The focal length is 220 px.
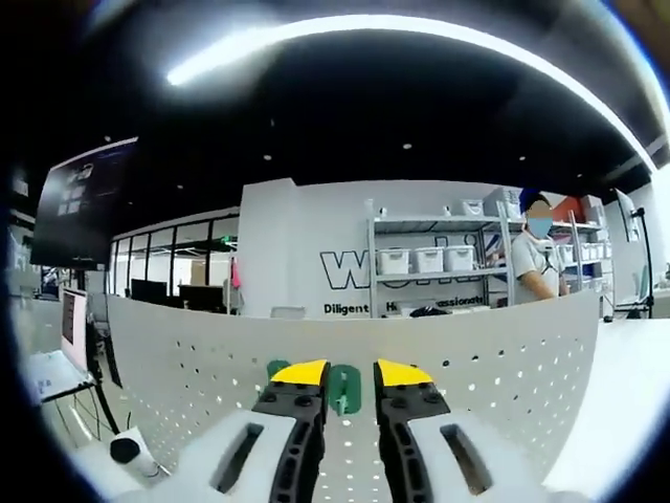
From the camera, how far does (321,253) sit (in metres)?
2.702

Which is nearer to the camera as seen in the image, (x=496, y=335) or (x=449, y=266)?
(x=496, y=335)

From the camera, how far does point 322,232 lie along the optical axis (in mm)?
2742

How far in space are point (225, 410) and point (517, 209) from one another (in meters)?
3.071

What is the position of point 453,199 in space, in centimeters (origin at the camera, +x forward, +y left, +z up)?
(267.9, -142.4, 77.9)

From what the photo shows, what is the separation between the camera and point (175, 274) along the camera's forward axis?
3.496 metres

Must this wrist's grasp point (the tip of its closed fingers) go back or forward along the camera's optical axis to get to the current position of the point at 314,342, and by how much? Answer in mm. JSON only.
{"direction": "forward", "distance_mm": 29}

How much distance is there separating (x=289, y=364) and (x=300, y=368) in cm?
7.7

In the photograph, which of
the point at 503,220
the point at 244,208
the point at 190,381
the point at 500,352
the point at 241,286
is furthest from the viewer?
the point at 244,208

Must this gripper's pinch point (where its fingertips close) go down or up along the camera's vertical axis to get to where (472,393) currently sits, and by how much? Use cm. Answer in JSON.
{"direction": "down", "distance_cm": 5.6}

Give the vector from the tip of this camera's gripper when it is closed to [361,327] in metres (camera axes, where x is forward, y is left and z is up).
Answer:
(0.027, 0.001, 0.005)

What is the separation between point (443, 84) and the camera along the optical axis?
1431 millimetres

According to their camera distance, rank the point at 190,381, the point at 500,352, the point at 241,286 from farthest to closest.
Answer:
the point at 241,286 → the point at 190,381 → the point at 500,352

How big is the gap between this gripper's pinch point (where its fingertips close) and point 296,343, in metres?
0.060

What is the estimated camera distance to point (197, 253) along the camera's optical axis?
11.715 feet

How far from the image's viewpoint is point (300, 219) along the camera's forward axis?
2.792m

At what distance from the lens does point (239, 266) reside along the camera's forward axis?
2.601 meters

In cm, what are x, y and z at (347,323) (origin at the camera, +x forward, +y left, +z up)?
(15.6, 0.1, -4.8)

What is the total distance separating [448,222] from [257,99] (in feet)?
7.769

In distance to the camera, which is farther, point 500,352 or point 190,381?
point 190,381

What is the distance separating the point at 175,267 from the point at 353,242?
3.714 metres

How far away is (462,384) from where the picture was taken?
13.8cm

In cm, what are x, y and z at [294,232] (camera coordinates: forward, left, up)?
(275.8, 67.8, 32.3)

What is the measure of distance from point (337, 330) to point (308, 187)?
2.959 m

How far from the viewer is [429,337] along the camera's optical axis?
148 mm

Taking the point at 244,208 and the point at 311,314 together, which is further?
the point at 244,208

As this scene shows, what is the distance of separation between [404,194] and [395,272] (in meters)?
1.235
